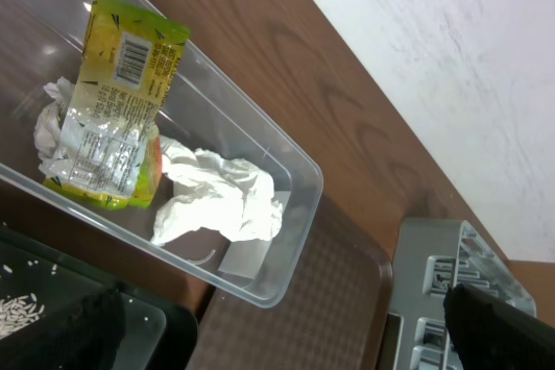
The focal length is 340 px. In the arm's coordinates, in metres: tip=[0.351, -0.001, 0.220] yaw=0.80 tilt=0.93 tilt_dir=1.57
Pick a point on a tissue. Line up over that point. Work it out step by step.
Tissue: pixel (223, 202)
Where the gripper would land: (74, 252)
Error right in the image ≈ 0.094 m
Error up in the image ≈ 0.041 m
Image right, in the arm's axes = (cos(yaw), sin(yaw)) = (cos(0.80), sin(0.80)) = (0.697, 0.717)
Image up, in the arm's axes = (-sin(yaw), cos(yaw)) = (-0.717, 0.697)
Move = error right * image right + error up * image up = 0.094 * (0.697, 0.717) + 0.041 * (-0.717, 0.697) = (0.036, 0.096) m
New position = tip + move = (0.351, -0.001) + (0.036, 0.096) = (0.387, 0.095) m
Length of the move = sqrt(0.036^2 + 0.096^2) = 0.103 m
Lined up already (within 0.02 m)? 0.103 >= 0.02, so no
